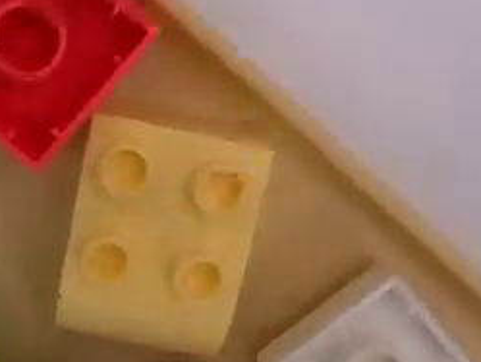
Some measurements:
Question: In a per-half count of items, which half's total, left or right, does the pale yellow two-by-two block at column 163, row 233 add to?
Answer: Left.

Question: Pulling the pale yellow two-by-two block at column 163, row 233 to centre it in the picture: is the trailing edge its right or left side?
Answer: Left.

